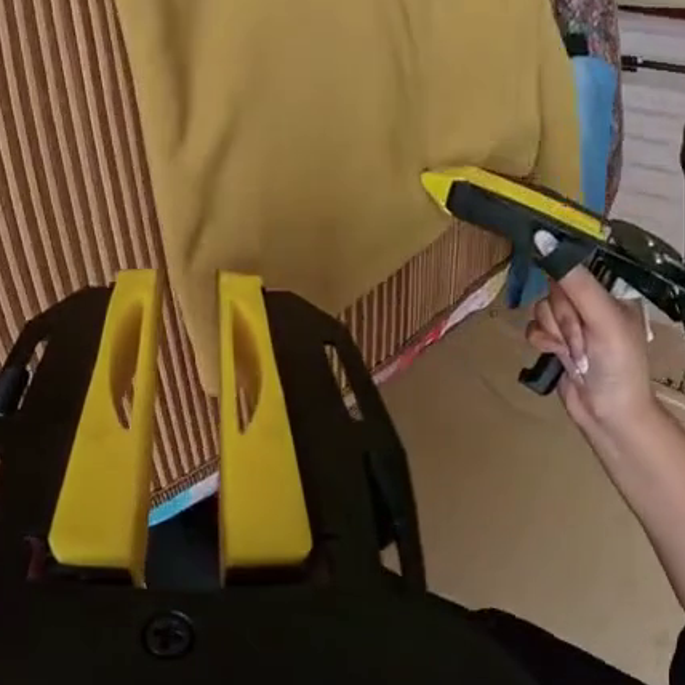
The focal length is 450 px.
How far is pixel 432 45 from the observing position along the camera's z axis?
247 mm

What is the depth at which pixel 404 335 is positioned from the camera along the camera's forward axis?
31.6 cm

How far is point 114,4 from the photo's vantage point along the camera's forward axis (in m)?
0.119

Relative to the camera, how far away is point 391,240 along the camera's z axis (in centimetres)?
27.1

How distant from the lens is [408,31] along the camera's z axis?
22.9cm
